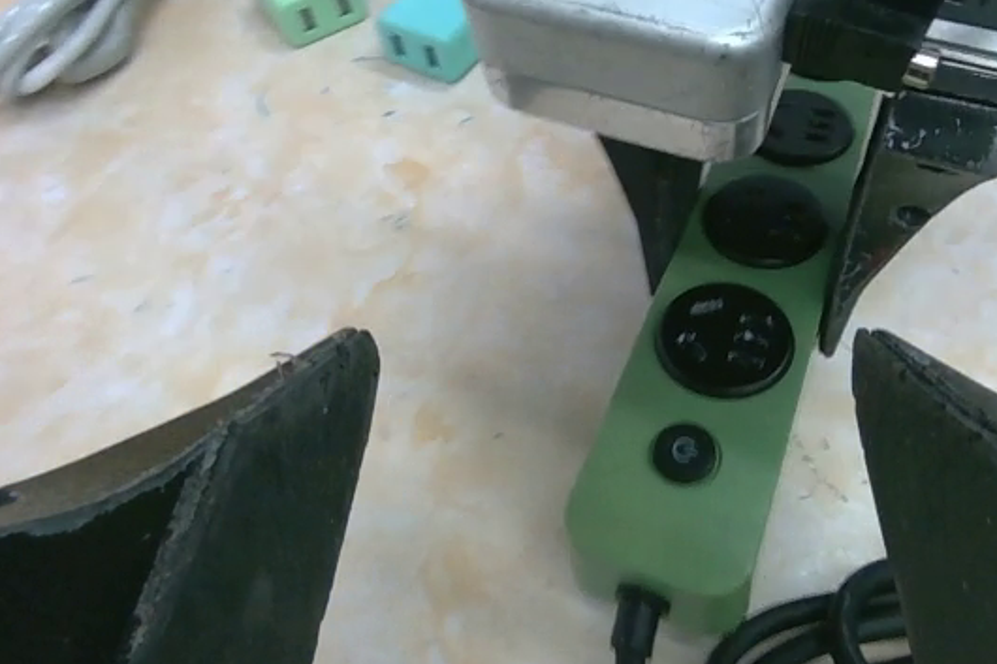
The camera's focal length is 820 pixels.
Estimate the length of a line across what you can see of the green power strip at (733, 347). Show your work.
Physical span ≈ 4.4 cm
Edges: (645, 325), (805, 366)
Apparent span = √((805 − 645)² + (366 − 325)²) = 165 px
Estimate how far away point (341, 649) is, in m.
0.22
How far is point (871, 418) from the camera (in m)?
0.14
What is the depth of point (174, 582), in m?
0.08
